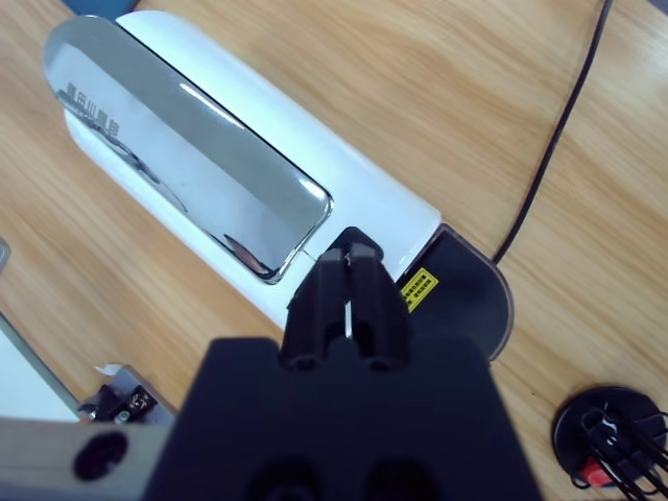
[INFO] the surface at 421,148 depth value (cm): 33
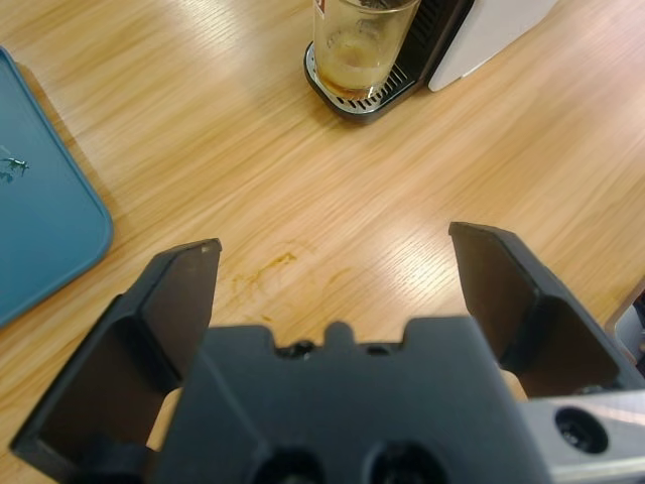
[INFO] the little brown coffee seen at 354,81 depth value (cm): 23
